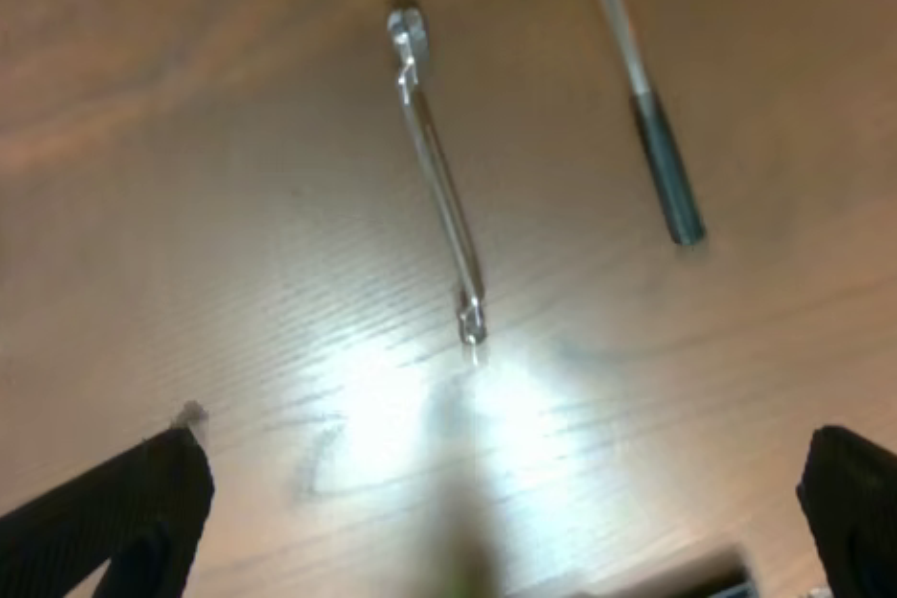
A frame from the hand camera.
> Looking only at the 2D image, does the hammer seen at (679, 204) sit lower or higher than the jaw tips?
Higher
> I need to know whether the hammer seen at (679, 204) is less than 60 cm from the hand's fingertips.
Yes
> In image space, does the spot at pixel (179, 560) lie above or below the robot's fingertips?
Below
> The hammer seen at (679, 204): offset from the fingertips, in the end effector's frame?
Right 8.8 cm, down 3.7 cm and forward 22.3 cm
